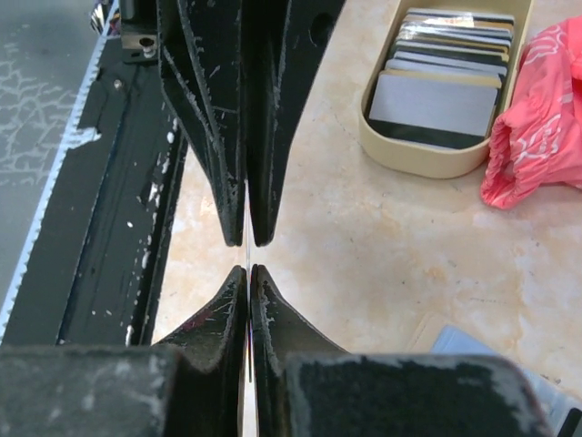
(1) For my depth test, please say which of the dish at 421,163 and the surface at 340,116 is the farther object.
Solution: surface at 340,116
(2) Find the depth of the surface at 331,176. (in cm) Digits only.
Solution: 33.1
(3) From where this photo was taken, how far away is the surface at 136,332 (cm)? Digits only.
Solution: 29.8
